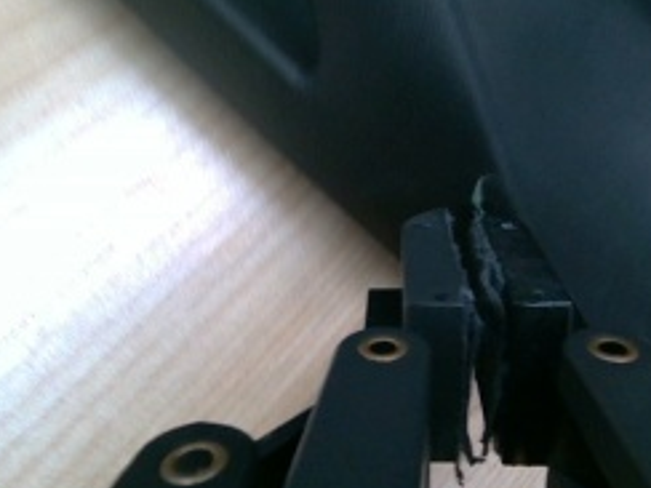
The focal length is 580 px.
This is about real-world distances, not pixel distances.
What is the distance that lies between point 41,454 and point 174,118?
0.070 m

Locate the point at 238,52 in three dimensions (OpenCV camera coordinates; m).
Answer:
(-0.016, -0.037, 0.114)

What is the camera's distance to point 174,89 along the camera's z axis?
131 millimetres

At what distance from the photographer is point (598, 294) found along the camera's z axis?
4.54 inches

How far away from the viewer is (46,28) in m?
0.128

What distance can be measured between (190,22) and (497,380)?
0.089 m

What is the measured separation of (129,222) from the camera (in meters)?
0.123

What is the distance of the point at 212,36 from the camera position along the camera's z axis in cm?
11.6

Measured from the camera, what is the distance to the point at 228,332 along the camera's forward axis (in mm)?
122

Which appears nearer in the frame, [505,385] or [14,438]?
[505,385]

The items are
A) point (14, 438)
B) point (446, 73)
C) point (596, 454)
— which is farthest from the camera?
point (14, 438)

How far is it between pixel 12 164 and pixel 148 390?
0.051 m

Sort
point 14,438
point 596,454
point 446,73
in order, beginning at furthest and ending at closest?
point 14,438 > point 446,73 > point 596,454

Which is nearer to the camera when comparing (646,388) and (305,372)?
(646,388)

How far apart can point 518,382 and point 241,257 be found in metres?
0.068

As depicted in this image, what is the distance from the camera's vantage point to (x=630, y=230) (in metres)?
0.132

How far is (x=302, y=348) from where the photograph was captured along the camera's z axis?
0.125 meters

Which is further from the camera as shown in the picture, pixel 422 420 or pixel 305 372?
pixel 305 372

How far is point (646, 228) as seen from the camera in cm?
13.3

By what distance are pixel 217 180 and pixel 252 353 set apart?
3.8 cm

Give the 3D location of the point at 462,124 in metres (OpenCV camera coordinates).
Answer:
(0.023, -0.020, 0.094)

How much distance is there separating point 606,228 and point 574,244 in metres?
0.017

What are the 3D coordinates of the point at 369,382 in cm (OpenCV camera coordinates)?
(0.5, 1.6, 6.8)
